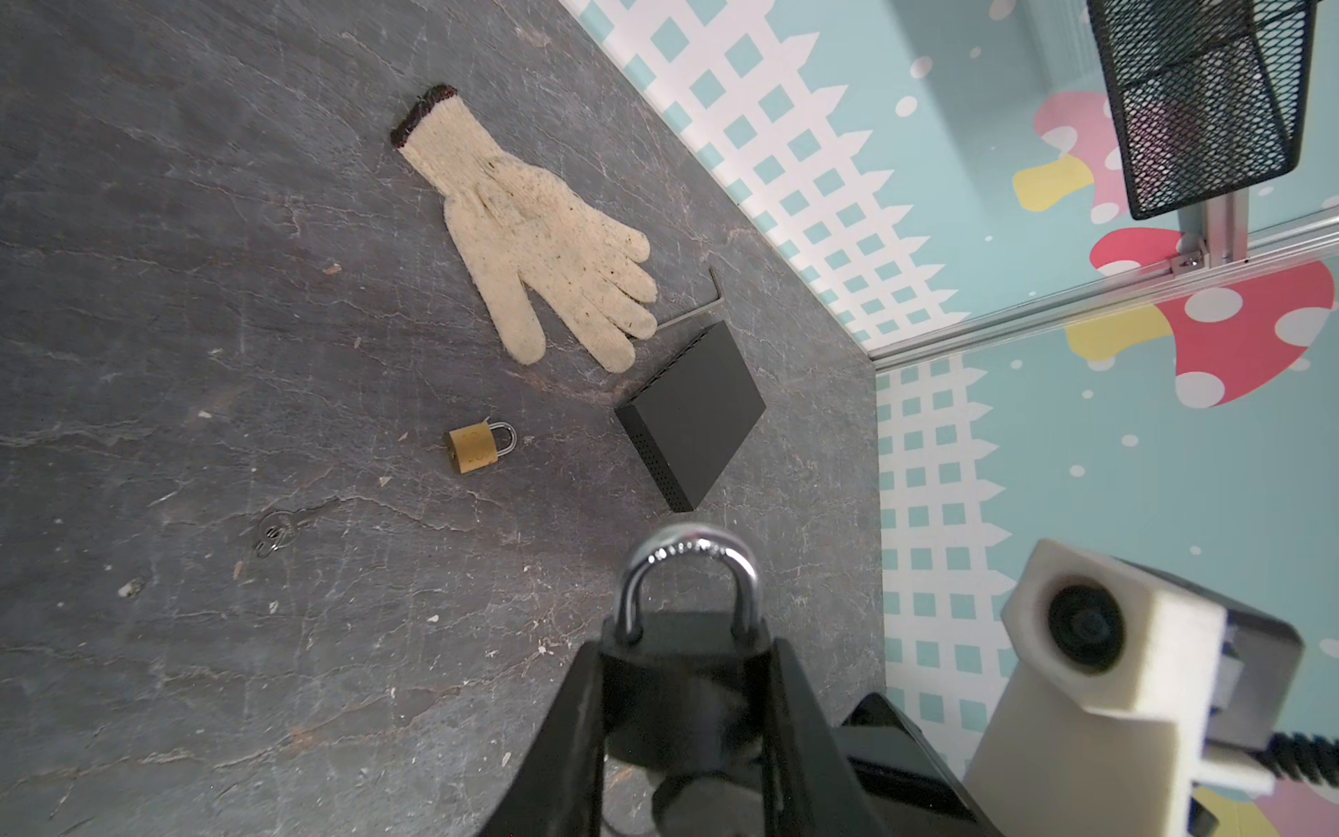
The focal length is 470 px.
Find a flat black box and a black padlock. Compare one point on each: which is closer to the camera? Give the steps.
Flat black box: pixel (692, 424), depth ~ 40.8 cm
Black padlock: pixel (684, 674), depth ~ 7.8 cm
Depths: 7.8 < 40.8
Closer: black padlock
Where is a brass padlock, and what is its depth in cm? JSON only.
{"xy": [475, 448], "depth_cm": 28.2}
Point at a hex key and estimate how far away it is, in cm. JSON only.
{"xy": [706, 305], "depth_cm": 49.4}
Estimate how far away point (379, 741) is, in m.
0.230
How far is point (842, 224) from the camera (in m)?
0.646
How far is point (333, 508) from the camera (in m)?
0.235
